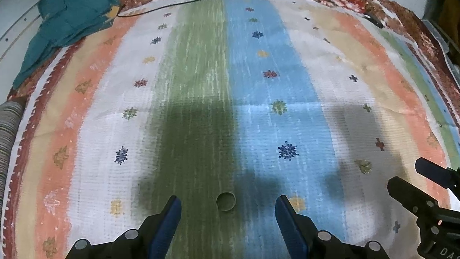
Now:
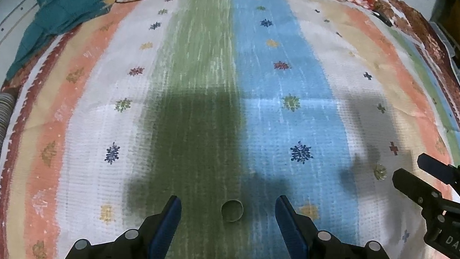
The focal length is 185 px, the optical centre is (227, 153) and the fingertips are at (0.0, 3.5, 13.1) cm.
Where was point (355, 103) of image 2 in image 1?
[340, 104]
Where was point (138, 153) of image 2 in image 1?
[145, 154]
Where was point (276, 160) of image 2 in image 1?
[265, 158]
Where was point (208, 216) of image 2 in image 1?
[205, 207]
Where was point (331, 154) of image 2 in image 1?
[316, 151]
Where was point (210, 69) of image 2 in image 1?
[206, 80]
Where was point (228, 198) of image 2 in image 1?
[222, 191]
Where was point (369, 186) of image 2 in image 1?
[354, 180]
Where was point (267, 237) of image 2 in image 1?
[258, 225]
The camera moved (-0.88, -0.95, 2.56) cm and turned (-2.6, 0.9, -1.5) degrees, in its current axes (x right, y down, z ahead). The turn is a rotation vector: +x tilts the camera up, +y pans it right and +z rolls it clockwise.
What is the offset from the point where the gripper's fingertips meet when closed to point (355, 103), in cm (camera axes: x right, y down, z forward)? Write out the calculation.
In image 1: (340, 104)
Lens distortion: too large to triangulate
Depth ≈ 18.9 cm
Right of the camera ≈ 16.3 cm
Down from the camera ≈ -6.4 cm
Offset = (right, down, depth) - fingertips = (16.3, -6.4, 18.9) - (0.0, 3.5, 13.1) = (16.3, -9.9, 5.8) cm
Is that point where the fingertips would close? no
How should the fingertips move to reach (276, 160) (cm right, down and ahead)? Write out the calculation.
In image 1: (265, 158)
Lens distortion: too large to triangulate
Depth ≈ 16.6 cm
Right of the camera = (x - centre x) × depth / focal length = (276 - 227) × 16.6 / 185 = 4.4 cm
Down from the camera = (y - centre y) × depth / focal length = (160 - 153) × 16.6 / 185 = 0.6 cm
Offset = (right, down, depth) - fingertips = (4.4, 0.6, 16.6) - (0.0, 3.5, 13.1) = (4.4, -2.9, 3.5) cm
Is that point where the fingertips would close? no
